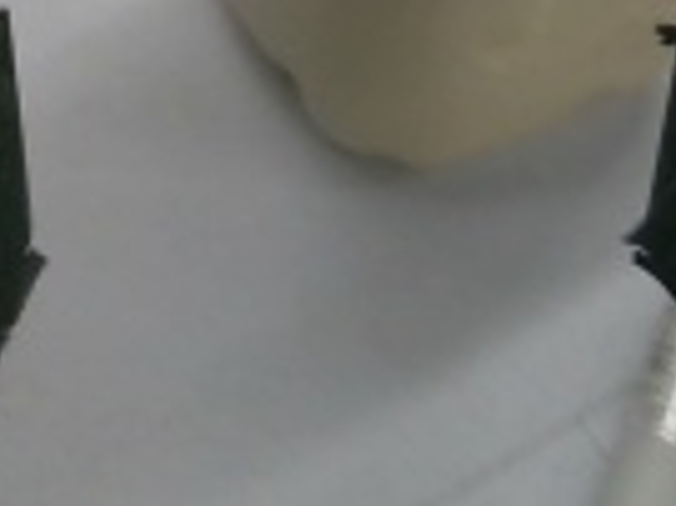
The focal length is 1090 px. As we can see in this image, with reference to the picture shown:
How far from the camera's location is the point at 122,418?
0.172 m

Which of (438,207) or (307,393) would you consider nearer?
(307,393)

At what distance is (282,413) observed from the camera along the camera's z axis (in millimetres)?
175

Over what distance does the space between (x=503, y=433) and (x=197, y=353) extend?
5.1cm

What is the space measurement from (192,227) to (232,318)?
0.019m

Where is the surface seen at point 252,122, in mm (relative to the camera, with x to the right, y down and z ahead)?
(-16, -25, 205)

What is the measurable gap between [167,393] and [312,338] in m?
0.026

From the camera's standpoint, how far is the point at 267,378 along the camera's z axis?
178 millimetres

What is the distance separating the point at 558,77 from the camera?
0.193m

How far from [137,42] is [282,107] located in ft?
0.108

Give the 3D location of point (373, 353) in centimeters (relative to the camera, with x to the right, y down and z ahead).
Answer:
(0.5, 1.6, 18.2)

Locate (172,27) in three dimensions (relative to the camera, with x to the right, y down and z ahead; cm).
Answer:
(-3.4, -4.6, 21.7)

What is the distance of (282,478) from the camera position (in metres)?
0.169

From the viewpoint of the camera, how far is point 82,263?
0.610 feet

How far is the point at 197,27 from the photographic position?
0.217 metres

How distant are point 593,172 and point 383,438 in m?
0.068

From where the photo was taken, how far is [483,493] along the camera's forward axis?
171 mm

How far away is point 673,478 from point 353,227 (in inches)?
2.62

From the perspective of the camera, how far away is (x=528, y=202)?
0.201 m
